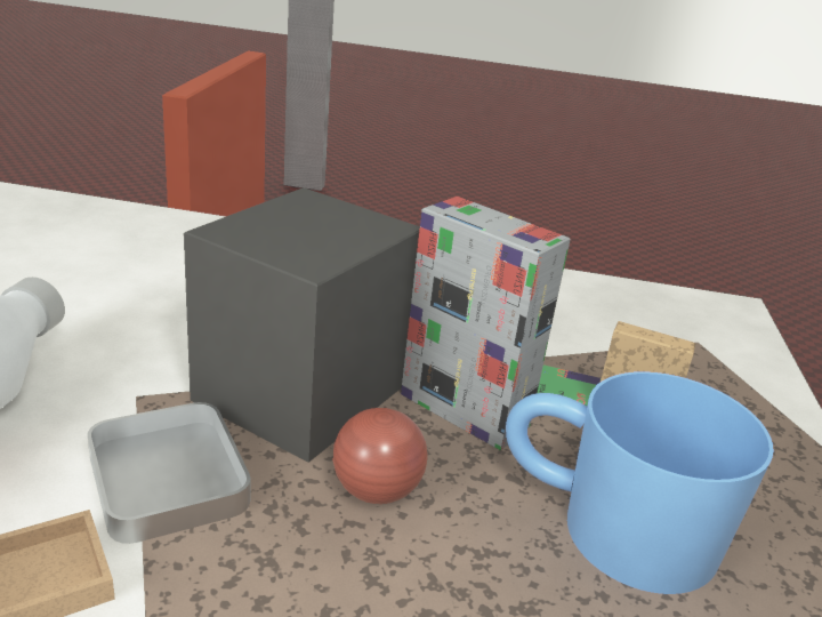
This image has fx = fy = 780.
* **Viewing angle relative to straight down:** 62°
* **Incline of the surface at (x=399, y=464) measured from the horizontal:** 63°
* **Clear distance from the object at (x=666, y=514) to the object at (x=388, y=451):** 4 cm
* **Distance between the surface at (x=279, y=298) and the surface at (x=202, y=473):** 9 cm
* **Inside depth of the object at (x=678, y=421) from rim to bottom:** 6 cm
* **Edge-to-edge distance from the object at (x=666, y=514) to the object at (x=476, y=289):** 2 cm
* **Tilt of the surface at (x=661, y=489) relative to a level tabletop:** 87°
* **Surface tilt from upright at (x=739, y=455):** 3°
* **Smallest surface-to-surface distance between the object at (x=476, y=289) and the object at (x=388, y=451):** 5 cm
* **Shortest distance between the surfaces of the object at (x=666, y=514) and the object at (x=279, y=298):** 8 cm
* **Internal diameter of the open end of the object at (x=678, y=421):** 7 cm
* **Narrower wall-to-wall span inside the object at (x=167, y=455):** 6 cm
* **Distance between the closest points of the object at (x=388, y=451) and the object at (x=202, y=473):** 4 cm
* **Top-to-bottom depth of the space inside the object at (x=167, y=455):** 1 cm
